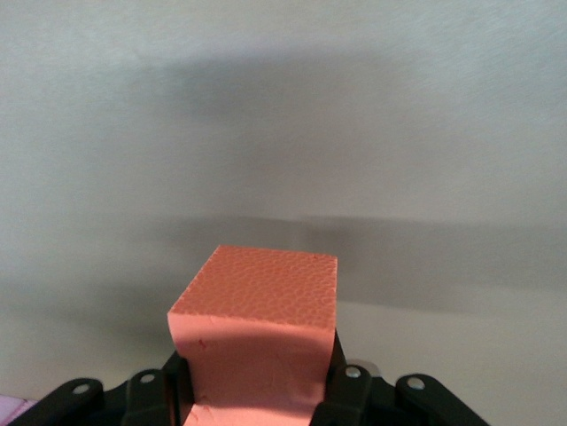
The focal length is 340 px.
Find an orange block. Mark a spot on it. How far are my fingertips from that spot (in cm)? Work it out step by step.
Where the fingertips would meet: pixel (262, 339), depth ≈ 16.4 cm
Orange block: pixel (252, 319), depth ≈ 11.3 cm
Ahead = object depth − fingertip depth = 11.3 − 16.4 = -5.1 cm
Right of the fingertips ≈ 0.0 cm
Down from the fingertips ≈ -2.5 cm
Total distance = √(ahead² + right² + down²) = √((-5.1)² + 0.0² + (-2.5)²) = 5.7 cm
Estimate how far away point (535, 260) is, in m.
0.196
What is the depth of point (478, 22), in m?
0.156
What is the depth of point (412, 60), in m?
0.167
